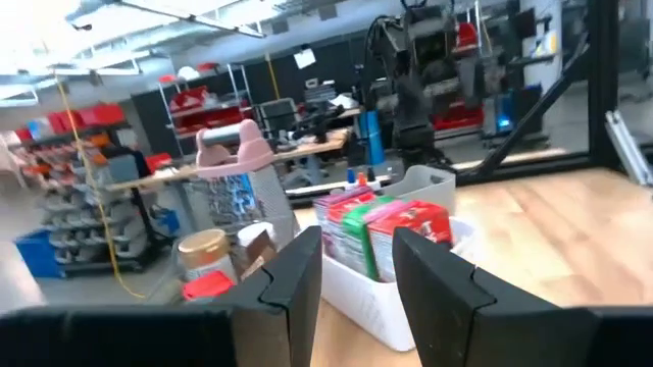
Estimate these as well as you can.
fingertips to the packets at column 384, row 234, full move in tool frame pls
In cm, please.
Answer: Shift 4.0 centimetres right, 9.3 centimetres down and 17.9 centimetres forward.
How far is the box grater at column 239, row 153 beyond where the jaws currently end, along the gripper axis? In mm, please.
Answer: Approximately 356 millimetres.
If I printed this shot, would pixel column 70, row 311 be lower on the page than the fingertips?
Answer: Yes.
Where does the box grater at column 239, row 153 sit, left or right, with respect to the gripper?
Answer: Pretty sure it's left.
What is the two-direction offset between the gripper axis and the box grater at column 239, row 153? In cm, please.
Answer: It's 13.8 centimetres left and 6.0 centimetres down.
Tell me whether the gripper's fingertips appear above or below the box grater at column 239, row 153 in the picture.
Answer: In the picture, the gripper's fingertips are below the box grater at column 239, row 153.
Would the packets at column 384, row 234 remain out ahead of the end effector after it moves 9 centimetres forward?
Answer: yes
